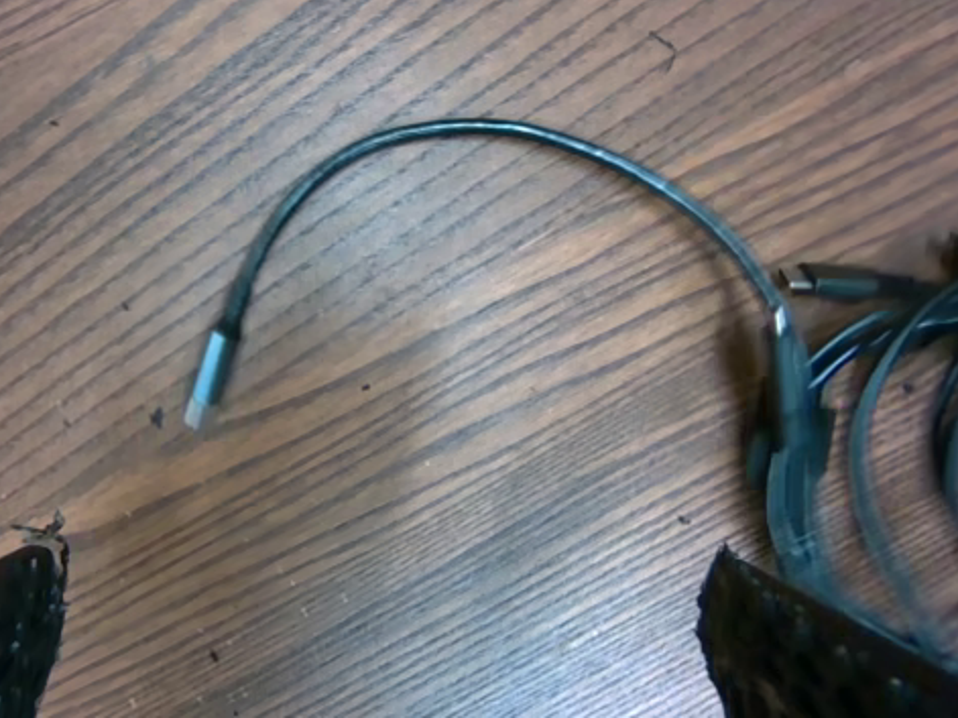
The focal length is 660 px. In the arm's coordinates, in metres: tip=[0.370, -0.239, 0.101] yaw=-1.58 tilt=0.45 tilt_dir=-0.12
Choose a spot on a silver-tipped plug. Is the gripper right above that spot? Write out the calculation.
Silver-tipped plug: at (214, 369)
Spot straight below the gripper: (368, 459)
Error right in the image ≈ -0.046 m
Error up in the image ≈ 0.028 m
Image right, in the arm's axes = (cos(yaw), sin(yaw)) = (cos(-1.58), sin(-1.58)) = (-0.009, -1.000)
Image up, in the arm's axes = (-sin(yaw), cos(yaw)) = (1.000, -0.009)
Move = error right × image right + error up × image up = -0.046 × (-0.009, -1.000) + 0.028 × (1.000, -0.009) = (0.028, 0.046) m
Goal = tip + move = (0.370, -0.239) + (0.028, 0.046) = (0.398, -0.193) m
Length of the move = √(0.028² + 0.046²) = 0.054 m
Lined up (within 0.02 m)? 0.054 ≥ 0.02, so no
